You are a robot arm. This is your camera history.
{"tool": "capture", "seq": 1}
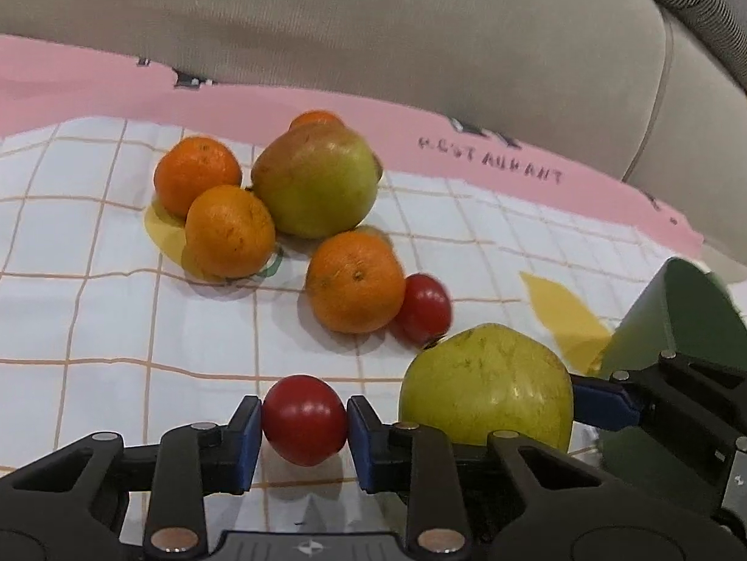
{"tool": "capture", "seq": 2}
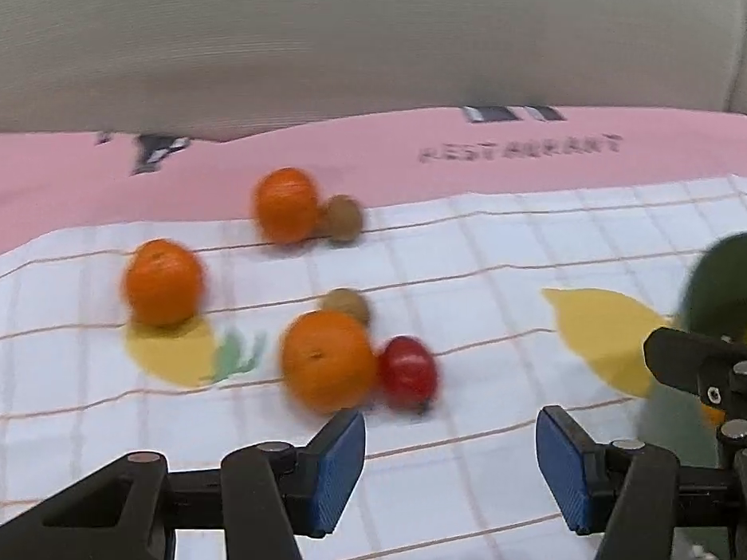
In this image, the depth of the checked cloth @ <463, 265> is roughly 352 mm.
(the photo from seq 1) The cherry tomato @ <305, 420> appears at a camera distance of 136 mm.
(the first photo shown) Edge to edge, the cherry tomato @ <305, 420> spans 27 mm.
